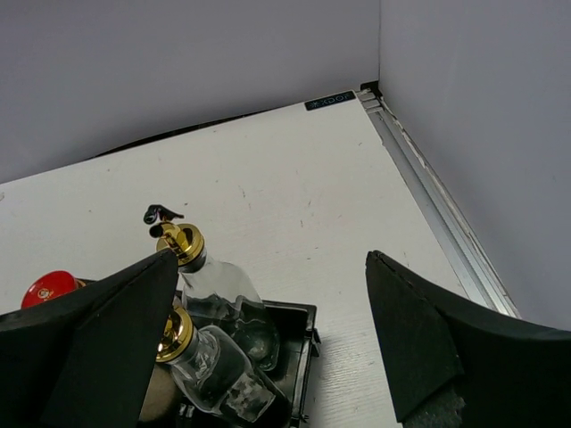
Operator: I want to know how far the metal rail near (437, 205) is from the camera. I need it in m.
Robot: 0.578 meters
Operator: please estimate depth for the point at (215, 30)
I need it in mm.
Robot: 653 millimeters
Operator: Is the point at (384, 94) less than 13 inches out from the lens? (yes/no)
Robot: no
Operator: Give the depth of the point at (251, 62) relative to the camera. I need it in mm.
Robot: 713 millimeters
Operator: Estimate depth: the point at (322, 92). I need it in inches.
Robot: 31.0 inches
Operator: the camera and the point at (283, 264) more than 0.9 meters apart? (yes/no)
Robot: no
